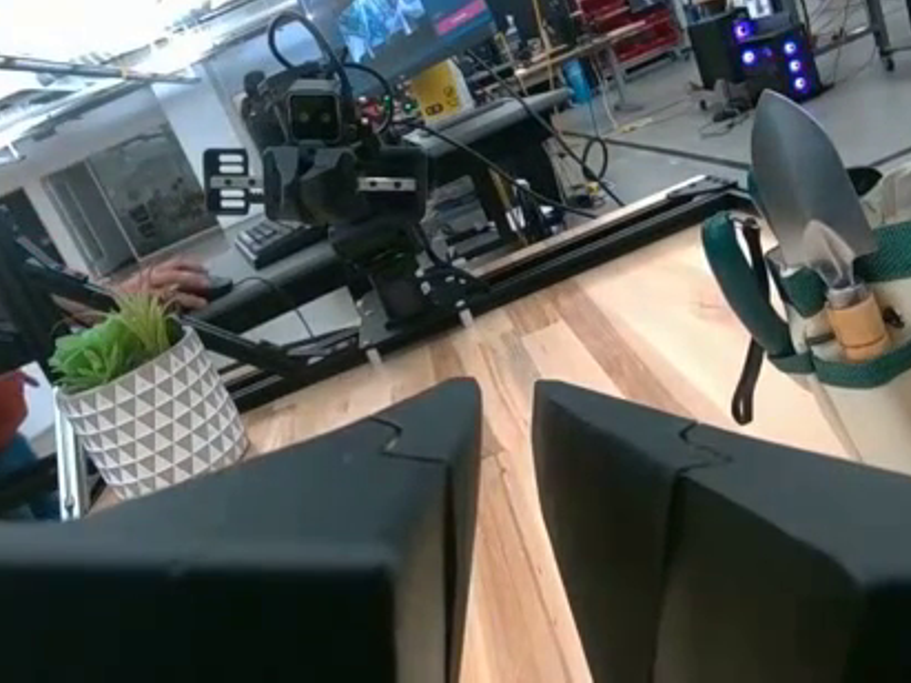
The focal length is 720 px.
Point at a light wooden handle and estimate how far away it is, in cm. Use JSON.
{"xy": [861, 329], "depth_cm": 26.5}
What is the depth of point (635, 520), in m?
0.072
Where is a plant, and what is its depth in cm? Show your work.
Pixel: (107, 351)
Endpoints: (61, 377), (164, 308)
Size in pixels = √((164 − 61)² + (377 − 308)²) = 124 px
Physical size ≈ 10.6 cm
Depth = focal length × physical size ÷ size in pixels = 720 × 10.6 ÷ 124 = 61.5 cm
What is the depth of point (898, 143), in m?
3.375
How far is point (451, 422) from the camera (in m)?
0.078
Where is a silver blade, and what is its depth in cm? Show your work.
Pixel: (810, 205)
Endpoints: (762, 96), (846, 286)
Size in pixels = √((846 − 762)² + (286 − 96)²) = 208 px
Physical size ≈ 7.7 cm
Depth = focal length × physical size ÷ size in pixels = 720 × 7.7 ÷ 208 = 26.7 cm
